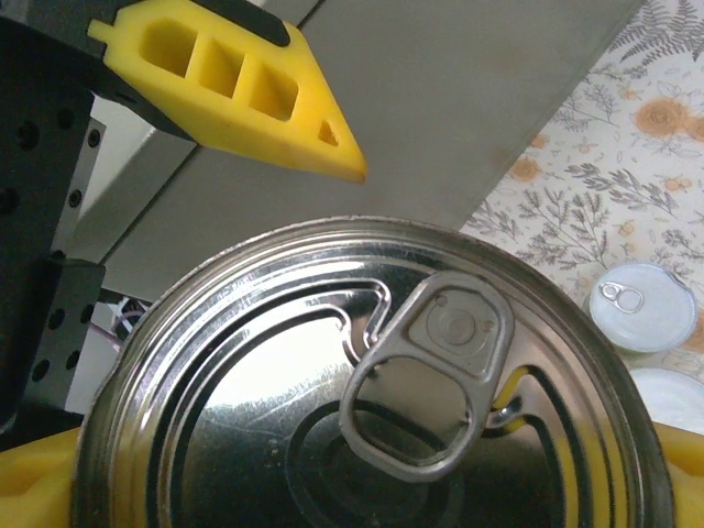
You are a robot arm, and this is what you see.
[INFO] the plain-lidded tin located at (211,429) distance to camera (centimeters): 6.5
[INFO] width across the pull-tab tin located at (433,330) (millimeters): 18
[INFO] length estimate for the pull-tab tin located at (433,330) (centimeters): 3.1
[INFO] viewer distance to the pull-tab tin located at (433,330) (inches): 2.5
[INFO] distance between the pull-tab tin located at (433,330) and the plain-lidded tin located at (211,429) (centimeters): 3.7
